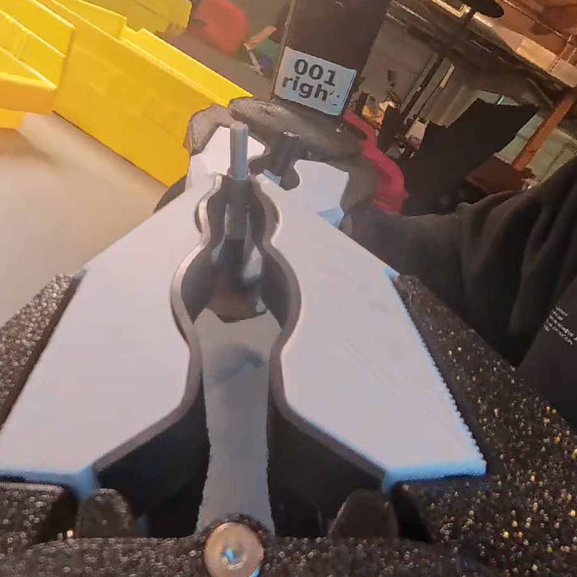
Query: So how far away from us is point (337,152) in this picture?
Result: Estimated at 242 millimetres.
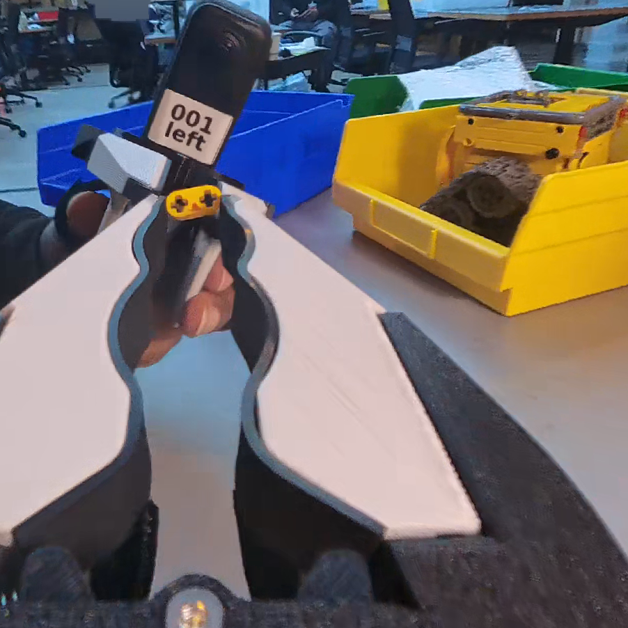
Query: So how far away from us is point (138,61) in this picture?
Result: Estimated at 3363 millimetres.
